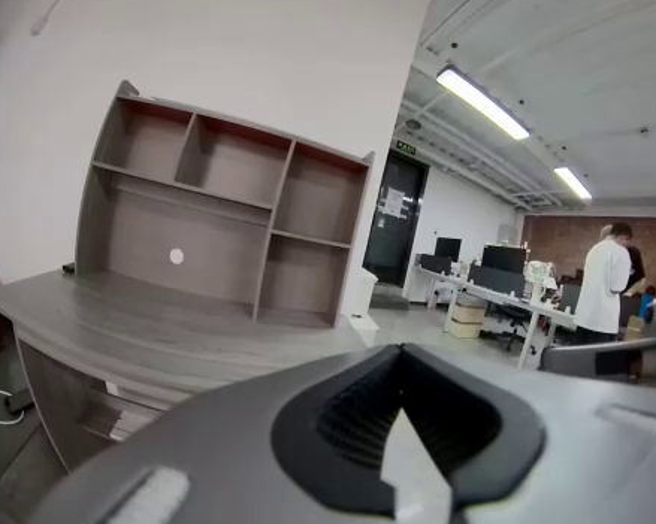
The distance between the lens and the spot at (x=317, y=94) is 71.5 cm.
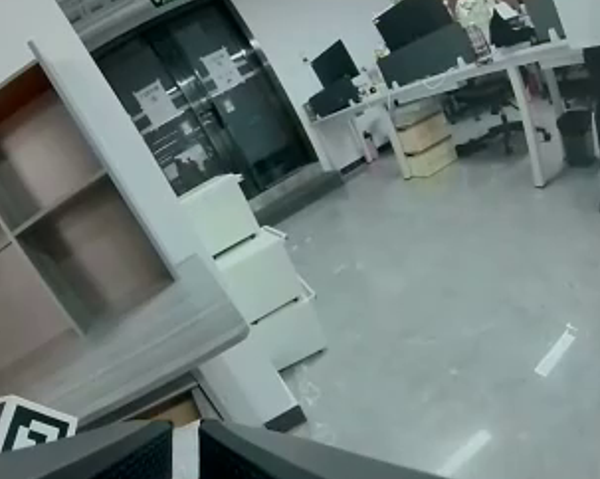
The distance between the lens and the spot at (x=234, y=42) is 330.4 cm.
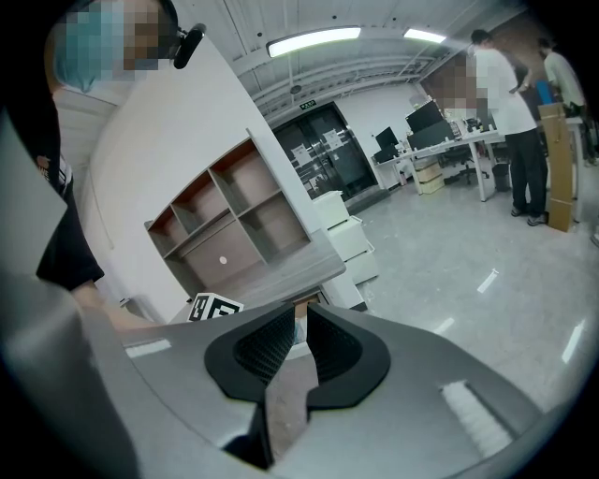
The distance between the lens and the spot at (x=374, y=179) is 325.5 cm.
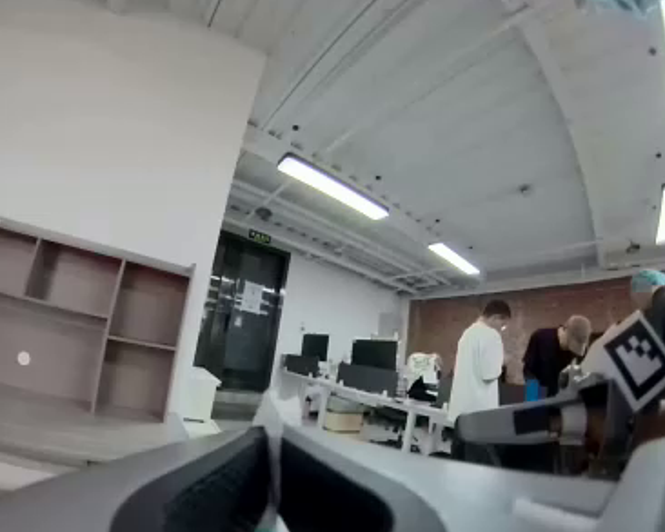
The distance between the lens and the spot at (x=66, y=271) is 68.4 cm.
